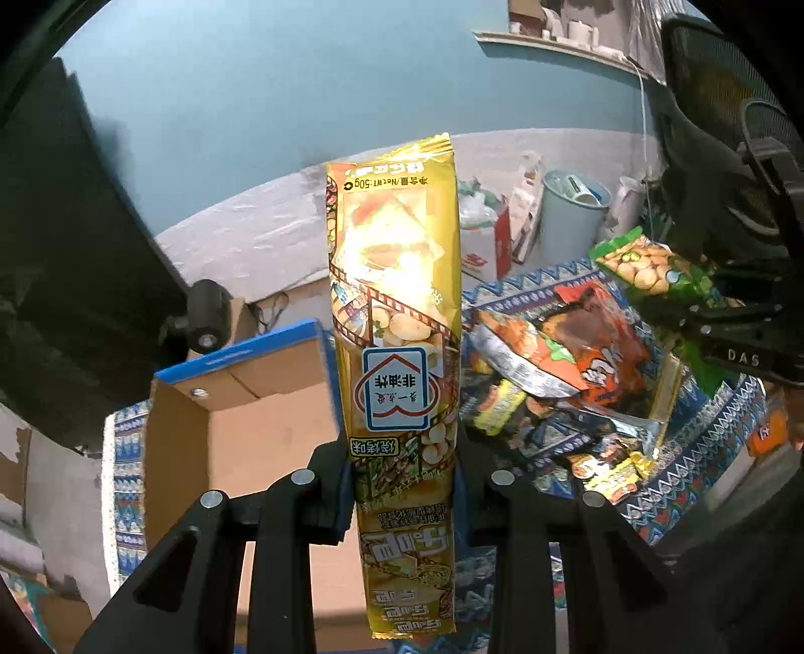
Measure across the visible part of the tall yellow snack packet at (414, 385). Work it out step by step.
Physical size ≈ 3.3 cm
Edge pixels: (340, 390), (457, 383)
Size in pixels = √((457 - 340)² + (390 - 383)²) = 117 px
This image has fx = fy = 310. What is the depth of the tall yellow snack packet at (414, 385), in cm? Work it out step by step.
Distance = focal length × physical size / size in pixels = 310 × 3.3 / 117 = 8.7 cm
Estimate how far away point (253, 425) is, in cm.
35.9
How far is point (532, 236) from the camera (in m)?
0.919
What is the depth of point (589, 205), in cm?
71.1
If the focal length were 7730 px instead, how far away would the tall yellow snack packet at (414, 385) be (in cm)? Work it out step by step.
Distance = focal length × physical size / size in pixels = 7730 × 3.3 / 117 = 218.0 cm
